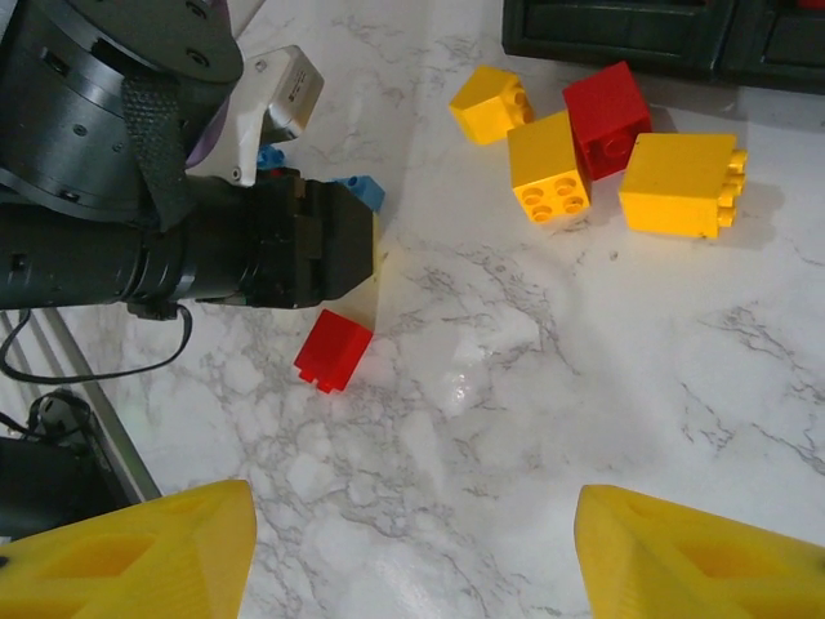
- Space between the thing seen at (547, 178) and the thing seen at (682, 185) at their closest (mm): 22 mm
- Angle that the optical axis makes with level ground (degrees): 52°
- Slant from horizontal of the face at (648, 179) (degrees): 0°
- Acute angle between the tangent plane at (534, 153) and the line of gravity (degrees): 89°
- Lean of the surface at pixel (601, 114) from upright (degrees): 89°
